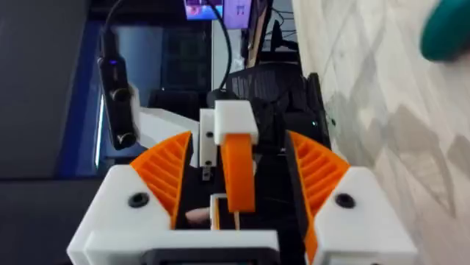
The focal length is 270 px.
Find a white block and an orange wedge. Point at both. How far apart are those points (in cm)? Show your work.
White block: at (235, 121), depth ≈ 22.9 cm
Orange wedge: at (239, 177), depth ≈ 20.6 cm
Gap across the image ≈ 4.4 cm
Depth gap = 22.9 - 20.6 = 2.3 cm
Straight-line distance = √(gap across the image² + depth gap²) = √(4.4² + 2.3²) = 5.0 cm
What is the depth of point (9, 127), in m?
1.967
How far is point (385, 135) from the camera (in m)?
0.286
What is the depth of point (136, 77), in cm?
277.4
